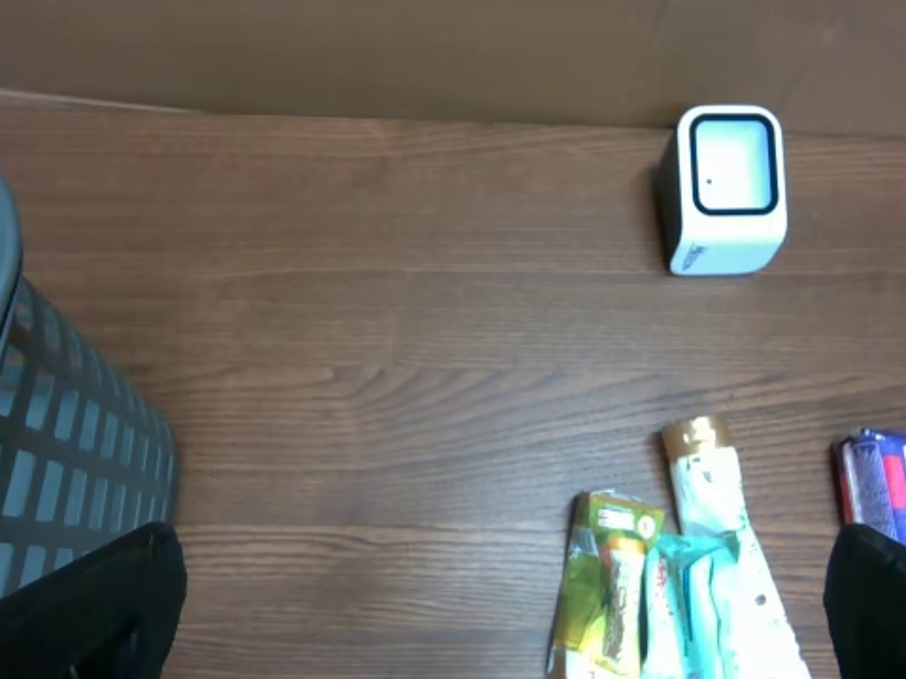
Relative to the gripper, the grey basket at pixel (x=33, y=459) is on the left.
The fingertips would draw even with the grey basket at pixel (x=33, y=459) after a forward move of fourteen centimetres.
